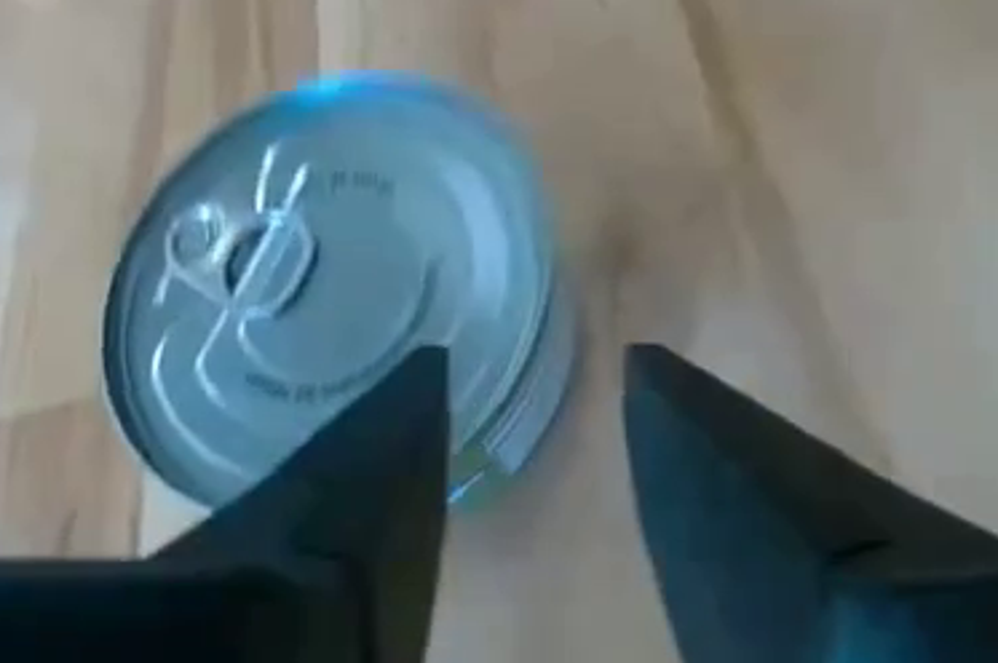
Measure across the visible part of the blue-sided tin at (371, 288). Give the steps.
True size ≈ 8.2 cm
Edges: (110, 291), (559, 287)
Apparent size = √((559 - 110)² + (291 - 287)²) = 449 px
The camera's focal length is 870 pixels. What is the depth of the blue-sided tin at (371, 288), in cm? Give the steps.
Depth = focal length × true size / apparent size = 870 × 8.2 / 449 = 15.9 cm
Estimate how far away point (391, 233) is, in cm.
15.3
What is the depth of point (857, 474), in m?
0.071
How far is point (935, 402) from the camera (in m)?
0.146
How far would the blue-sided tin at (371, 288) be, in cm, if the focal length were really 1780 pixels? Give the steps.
Depth = focal length × true size / apparent size = 1780 × 8.2 / 449 = 32.5 cm
